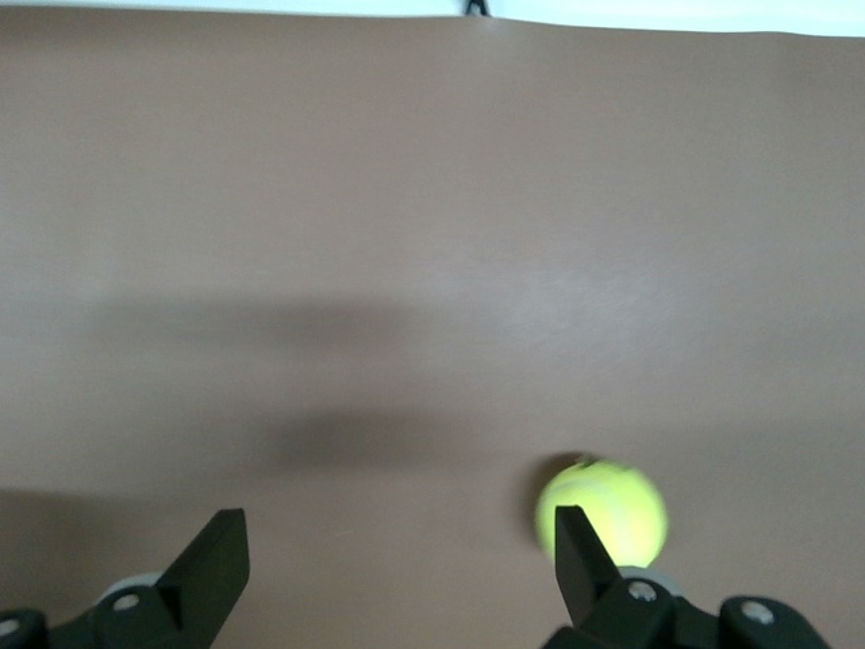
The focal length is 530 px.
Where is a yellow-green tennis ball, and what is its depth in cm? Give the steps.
Position in the image: (623, 506)
Opposite edges: (538, 504), (667, 519)
Span in the image = sqrt((667 - 538)^2 + (519 - 504)^2) = 130 px
Actual span ≈ 7.4 cm
Distance from the camera = focal length * actual span / span in the image = 530 * 7.4 / 130 = 30.2 cm
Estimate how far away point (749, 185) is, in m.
0.33
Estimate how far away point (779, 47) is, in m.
0.33
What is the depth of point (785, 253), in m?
0.33
